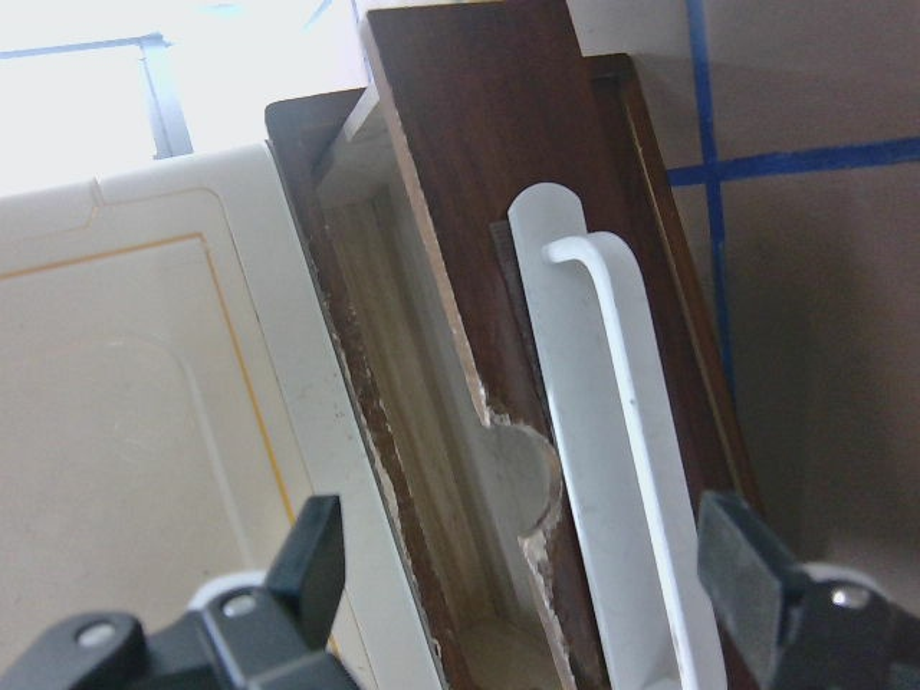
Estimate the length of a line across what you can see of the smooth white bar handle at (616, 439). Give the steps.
True size ≈ 3.8 cm
Edge pixels: (560, 451), (674, 427)
Size in the image = √((674 - 560)² + (451 - 427)²) = 116 px
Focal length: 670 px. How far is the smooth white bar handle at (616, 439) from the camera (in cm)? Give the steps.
Depth = focal length · true size / size in the image = 670 · 3.8 / 116 = 21.9 cm
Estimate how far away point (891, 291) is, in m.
0.281
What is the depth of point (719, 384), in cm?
37.5
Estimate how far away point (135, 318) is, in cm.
27.5
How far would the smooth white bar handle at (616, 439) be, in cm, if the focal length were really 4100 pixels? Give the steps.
Depth = focal length · true size / size in the image = 4100 · 3.8 / 116 = 134.3 cm
